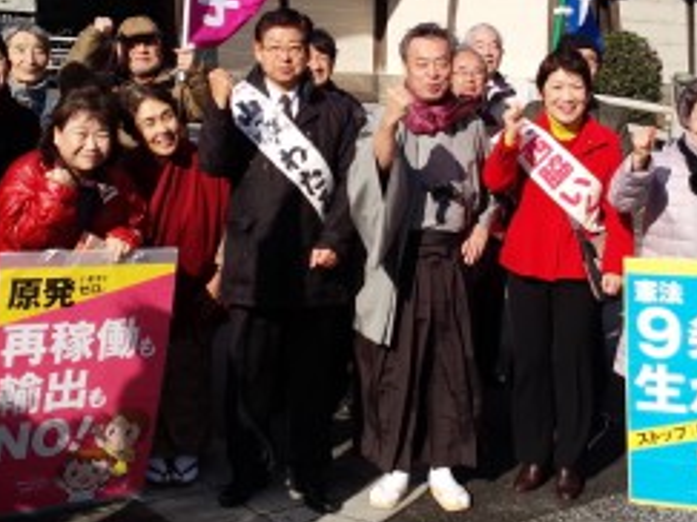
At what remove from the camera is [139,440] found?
498 centimetres

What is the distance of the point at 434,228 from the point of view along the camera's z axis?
17.3ft

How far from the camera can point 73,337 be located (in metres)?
4.63

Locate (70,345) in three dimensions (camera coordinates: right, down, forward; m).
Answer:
(-1.05, 0.32, 4.63)

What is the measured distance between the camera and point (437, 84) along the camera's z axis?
5.05 metres

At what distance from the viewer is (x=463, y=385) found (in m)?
5.30

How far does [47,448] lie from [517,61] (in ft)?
47.3

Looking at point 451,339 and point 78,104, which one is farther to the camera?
point 451,339

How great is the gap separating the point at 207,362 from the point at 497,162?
1.62 m

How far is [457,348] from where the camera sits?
530 cm

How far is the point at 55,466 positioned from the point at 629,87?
45.6ft

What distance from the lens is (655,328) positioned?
5.18 meters

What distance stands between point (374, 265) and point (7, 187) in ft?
4.94

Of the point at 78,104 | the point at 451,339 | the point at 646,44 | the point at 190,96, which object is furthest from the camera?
the point at 646,44

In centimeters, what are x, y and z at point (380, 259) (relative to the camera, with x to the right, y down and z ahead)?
(13, -1, 499)

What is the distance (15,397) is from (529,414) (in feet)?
7.46

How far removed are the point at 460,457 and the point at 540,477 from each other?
1.71 feet

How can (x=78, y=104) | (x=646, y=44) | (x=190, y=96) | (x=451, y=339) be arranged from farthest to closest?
(x=646, y=44), (x=190, y=96), (x=451, y=339), (x=78, y=104)

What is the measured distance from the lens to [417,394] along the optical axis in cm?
529

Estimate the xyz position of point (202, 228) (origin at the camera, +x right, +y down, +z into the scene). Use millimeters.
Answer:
(-660, -153, 5473)

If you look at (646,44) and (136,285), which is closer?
(136,285)

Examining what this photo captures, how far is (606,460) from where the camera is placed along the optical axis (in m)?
6.02

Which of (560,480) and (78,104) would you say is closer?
(78,104)
